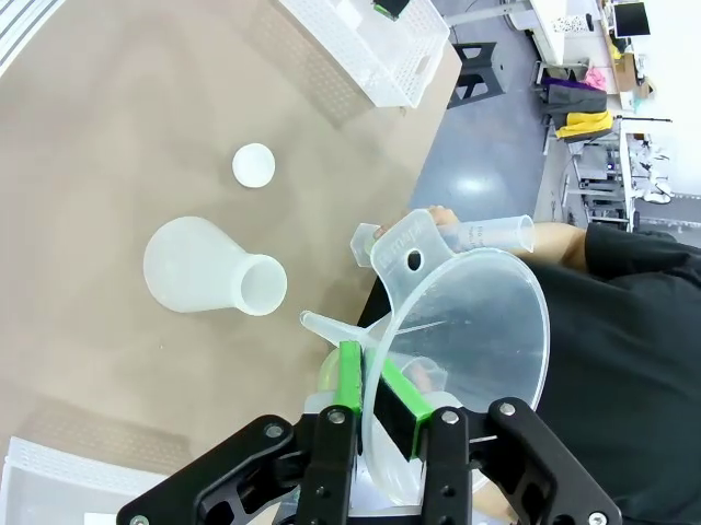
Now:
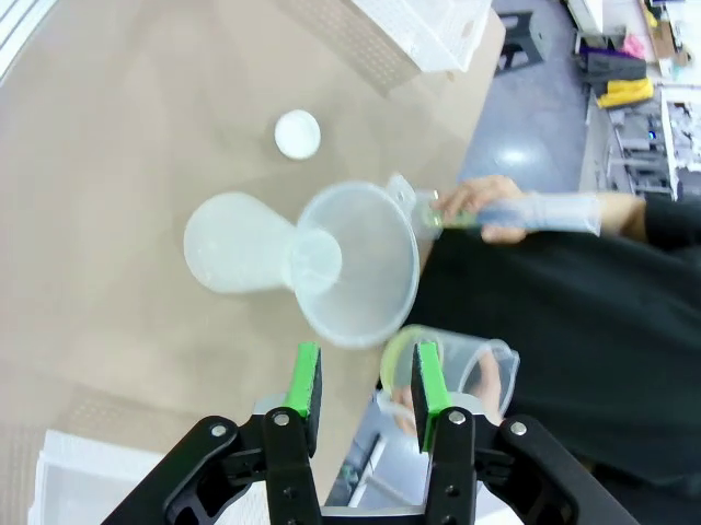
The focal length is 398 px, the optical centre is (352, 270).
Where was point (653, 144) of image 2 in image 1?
[610, 175]
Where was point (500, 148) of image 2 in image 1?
[454, 178]
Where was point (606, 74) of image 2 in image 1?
[566, 106]
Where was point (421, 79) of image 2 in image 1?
[374, 114]
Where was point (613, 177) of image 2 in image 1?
[570, 207]
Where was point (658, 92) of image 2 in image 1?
[618, 124]
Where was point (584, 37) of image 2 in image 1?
[546, 68]
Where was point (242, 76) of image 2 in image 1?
[205, 106]
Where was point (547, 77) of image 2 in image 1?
[506, 107]
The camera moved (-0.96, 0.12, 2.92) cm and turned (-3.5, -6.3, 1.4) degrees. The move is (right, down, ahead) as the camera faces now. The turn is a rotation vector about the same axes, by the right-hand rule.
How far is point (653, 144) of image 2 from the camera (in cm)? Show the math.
In image 1: (610, 175)
Lens distortion: too large to triangulate
Depth by eye: about 364.7 cm
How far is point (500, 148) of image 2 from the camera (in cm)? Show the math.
In image 1: (454, 178)
Lens distortion: too large to triangulate
Depth by eye: about 214.8 cm
